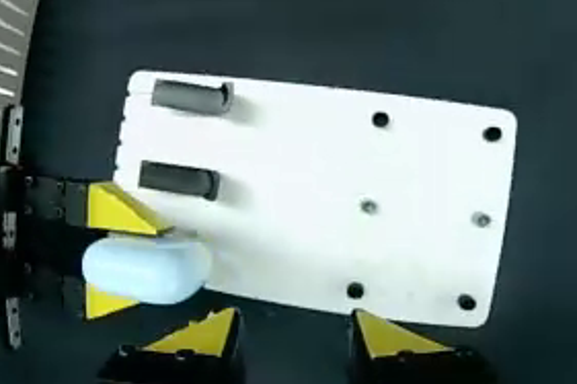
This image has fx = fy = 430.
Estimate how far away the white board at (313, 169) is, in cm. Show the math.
True span ≈ 15.7 cm
Endpoints: (297, 305), (323, 87)
Apparent span = √((323 − 297)² + (305 − 87)²) = 220 px
Distance = focal length × true span ÷ apparent span = 430 × 15.7 ÷ 220 = 30.7 cm
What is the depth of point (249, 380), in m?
0.307
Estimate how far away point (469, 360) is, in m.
0.085
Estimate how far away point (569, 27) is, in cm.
28.6
